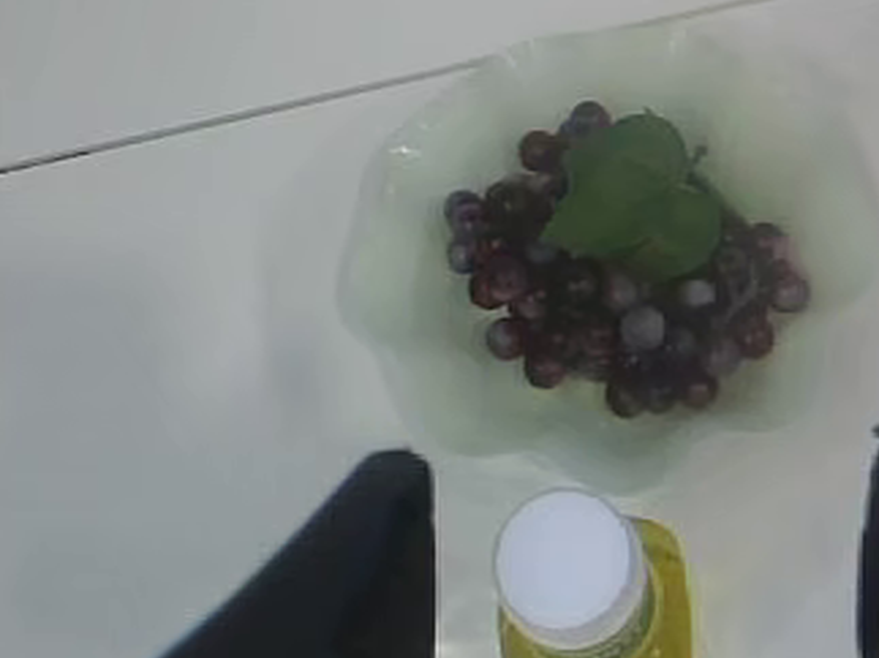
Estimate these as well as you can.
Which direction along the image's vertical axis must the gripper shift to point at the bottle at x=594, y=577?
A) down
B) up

A) down

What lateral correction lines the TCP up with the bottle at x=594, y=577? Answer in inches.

Left: 0.4 in.

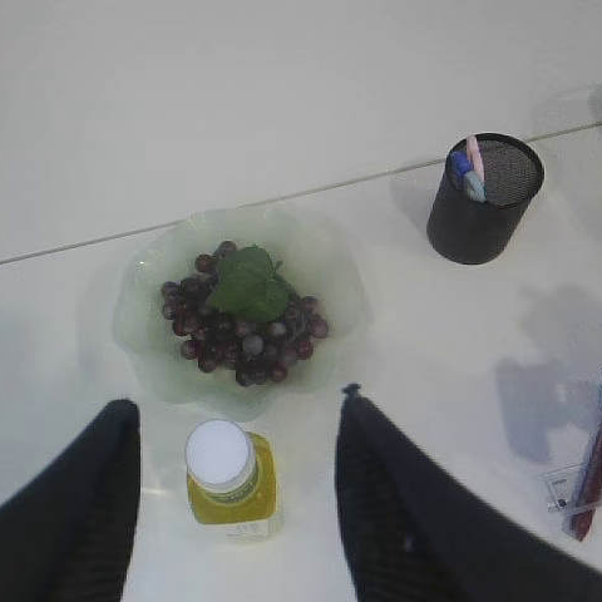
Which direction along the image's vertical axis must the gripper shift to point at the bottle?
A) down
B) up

A) down

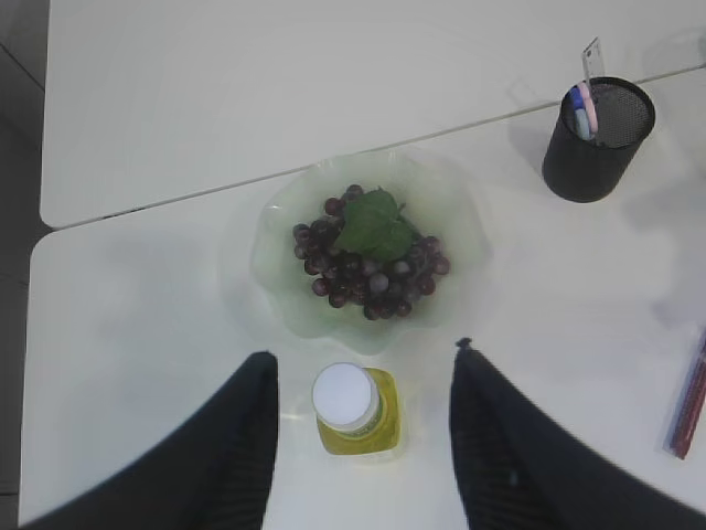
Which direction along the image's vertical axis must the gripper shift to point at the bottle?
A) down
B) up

A) down

